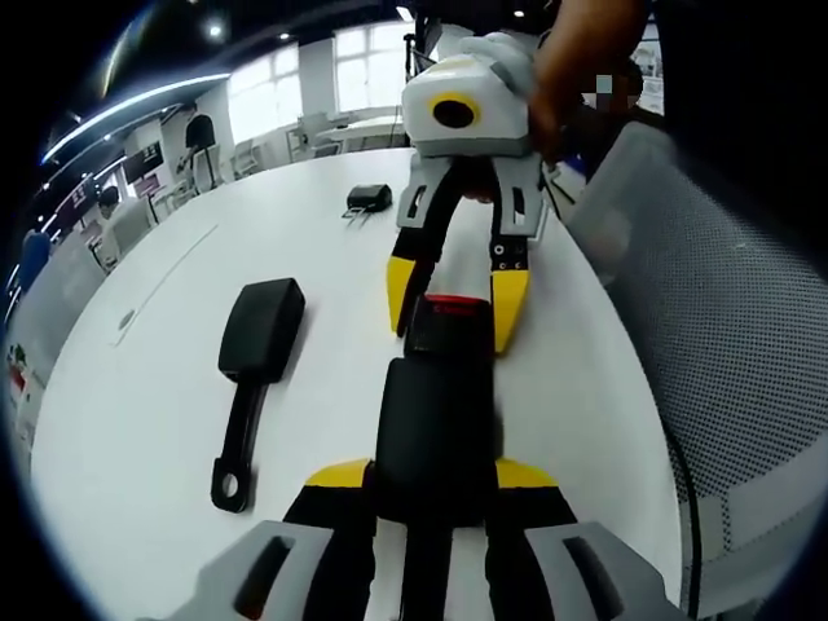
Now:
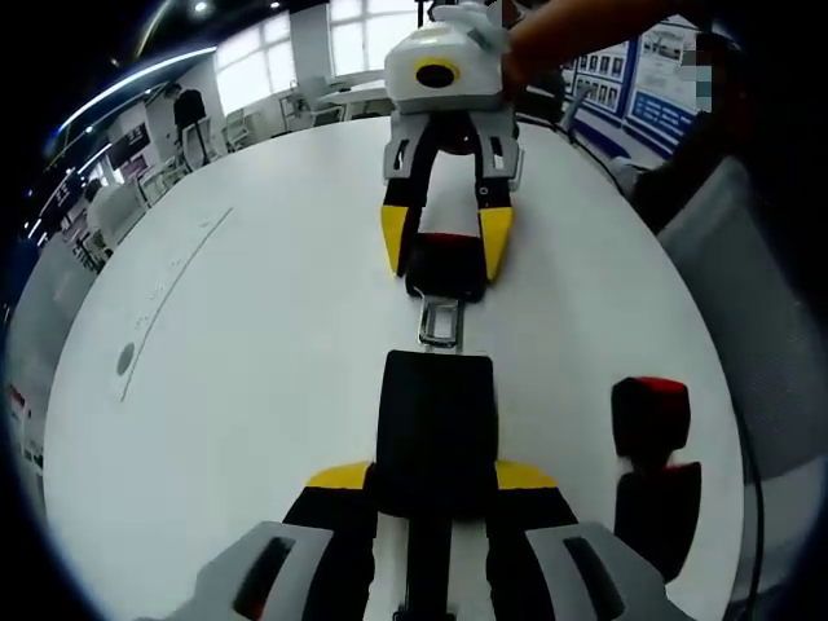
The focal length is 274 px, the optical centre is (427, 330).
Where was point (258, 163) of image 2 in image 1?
[246, 191]
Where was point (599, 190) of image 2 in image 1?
hidden
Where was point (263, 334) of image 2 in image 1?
[213, 292]
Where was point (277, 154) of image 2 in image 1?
[262, 184]
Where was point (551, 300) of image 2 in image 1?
hidden
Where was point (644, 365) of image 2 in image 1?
hidden
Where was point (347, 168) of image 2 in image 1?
[303, 193]
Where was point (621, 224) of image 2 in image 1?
hidden
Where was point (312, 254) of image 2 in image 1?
[256, 248]
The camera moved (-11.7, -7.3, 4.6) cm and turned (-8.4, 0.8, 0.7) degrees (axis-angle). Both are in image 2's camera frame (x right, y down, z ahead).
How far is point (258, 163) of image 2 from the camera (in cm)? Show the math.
In image 1: (246, 191)
Lens distortion: too large to triangulate
Estimated depth ≈ 40.0 cm
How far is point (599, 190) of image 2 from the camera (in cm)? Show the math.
In image 1: hidden, so can't triangulate
Estimated depth ≈ 28.8 cm
